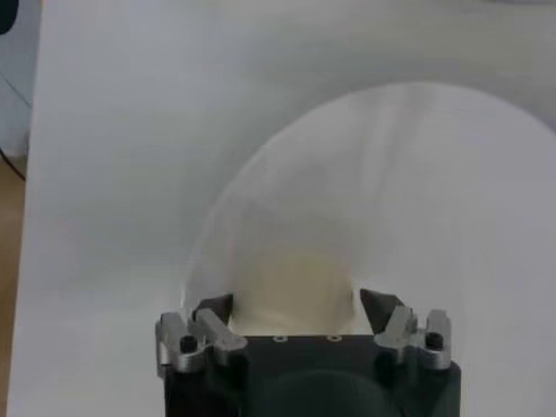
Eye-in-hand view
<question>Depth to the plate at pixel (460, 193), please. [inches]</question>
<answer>10.1 in.</answer>
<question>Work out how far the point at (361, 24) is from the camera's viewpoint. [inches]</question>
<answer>9.7 in.</answer>
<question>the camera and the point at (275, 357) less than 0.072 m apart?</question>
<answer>No.</answer>
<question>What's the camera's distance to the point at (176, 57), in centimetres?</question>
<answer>22.9 cm.</answer>
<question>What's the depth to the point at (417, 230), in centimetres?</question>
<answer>25.4 cm.</answer>
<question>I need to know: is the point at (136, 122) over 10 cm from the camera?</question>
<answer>Yes.</answer>
